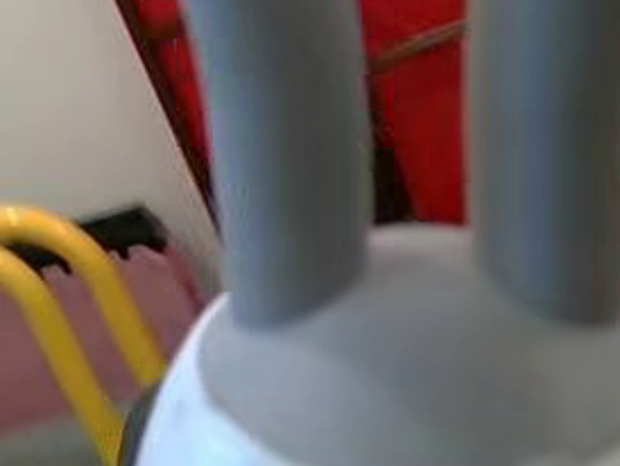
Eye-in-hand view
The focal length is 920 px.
the spot at x=566, y=261 distance from lens (mm) = 66
the spot at x=265, y=87 depth (from camera) (mm) = 60
lens-to-spot at x=308, y=453 distance (mm) = 60
estimated depth of the spot at x=449, y=270 (mm) = 68
the spot at x=587, y=419 distance from viewpoint (mm) = 62
camera-to-spot at x=544, y=220 distance (mm) = 66
distance from camera to the spot at x=229, y=78 (mm) = 60
